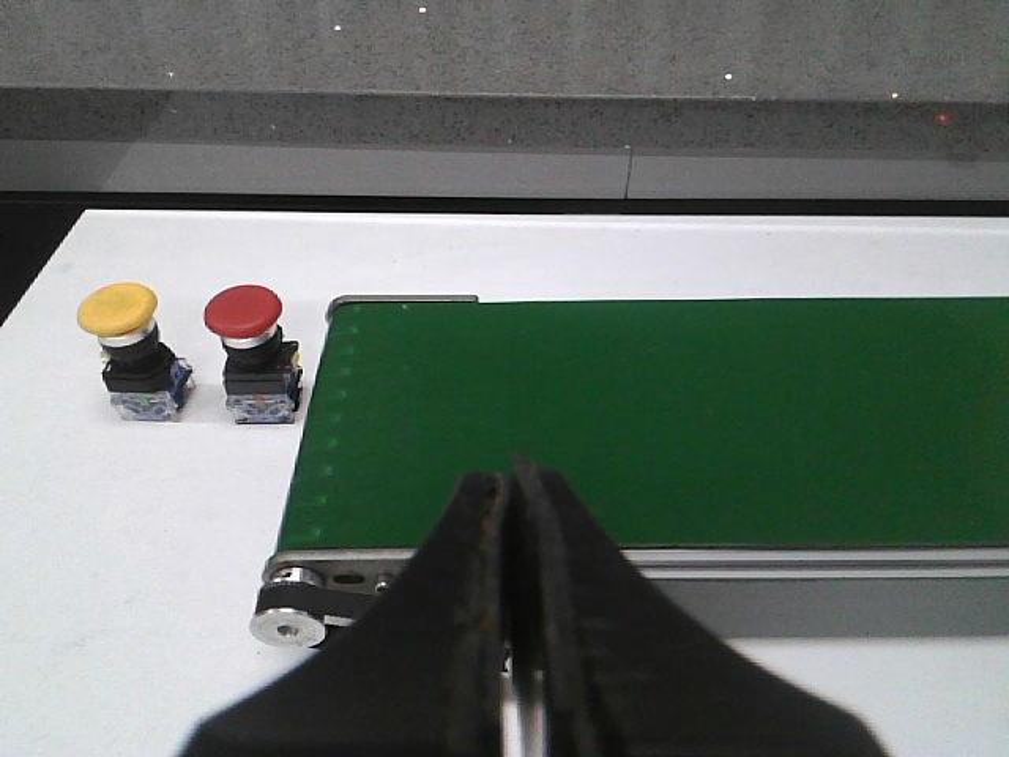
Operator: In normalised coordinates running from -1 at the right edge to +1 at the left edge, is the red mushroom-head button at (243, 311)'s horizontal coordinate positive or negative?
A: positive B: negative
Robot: A
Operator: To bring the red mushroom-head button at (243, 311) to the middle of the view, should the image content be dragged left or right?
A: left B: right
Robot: B
